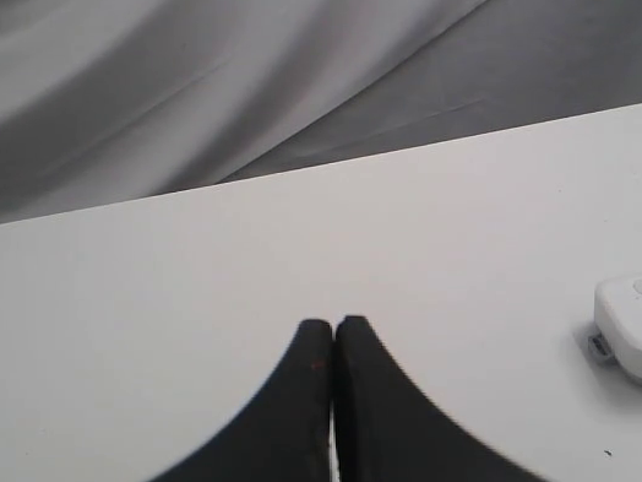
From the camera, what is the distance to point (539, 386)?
0.350 metres

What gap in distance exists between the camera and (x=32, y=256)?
633 mm

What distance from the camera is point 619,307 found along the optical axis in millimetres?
348

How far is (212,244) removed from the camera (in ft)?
1.888

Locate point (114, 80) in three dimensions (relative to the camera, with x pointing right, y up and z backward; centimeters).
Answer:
(-35.9, 28.0, -105.2)

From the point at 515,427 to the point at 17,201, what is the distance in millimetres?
1058

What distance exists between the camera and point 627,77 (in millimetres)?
1176

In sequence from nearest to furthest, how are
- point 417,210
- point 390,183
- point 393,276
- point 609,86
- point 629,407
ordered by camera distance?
point 629,407 < point 393,276 < point 417,210 < point 390,183 < point 609,86

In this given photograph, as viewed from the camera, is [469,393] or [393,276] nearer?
[469,393]

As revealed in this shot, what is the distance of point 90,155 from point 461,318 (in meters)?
0.897

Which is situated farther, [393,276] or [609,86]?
[609,86]

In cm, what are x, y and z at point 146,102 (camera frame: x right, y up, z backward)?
(-31.2, 24.8, -108.0)

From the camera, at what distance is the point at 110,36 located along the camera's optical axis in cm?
101.4

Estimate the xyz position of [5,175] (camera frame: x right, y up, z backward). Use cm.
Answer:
(-56.9, 11.8, -110.3)

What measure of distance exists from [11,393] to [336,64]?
2.711ft

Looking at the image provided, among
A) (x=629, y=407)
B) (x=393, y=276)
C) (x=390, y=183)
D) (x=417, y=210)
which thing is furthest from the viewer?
(x=390, y=183)

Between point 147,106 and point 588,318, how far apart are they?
896 millimetres

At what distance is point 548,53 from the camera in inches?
44.79

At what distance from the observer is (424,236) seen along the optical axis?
1.675ft

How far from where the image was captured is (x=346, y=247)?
0.521m

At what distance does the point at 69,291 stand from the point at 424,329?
0.334 m

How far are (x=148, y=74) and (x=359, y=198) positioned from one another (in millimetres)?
627

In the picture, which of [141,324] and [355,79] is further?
[355,79]
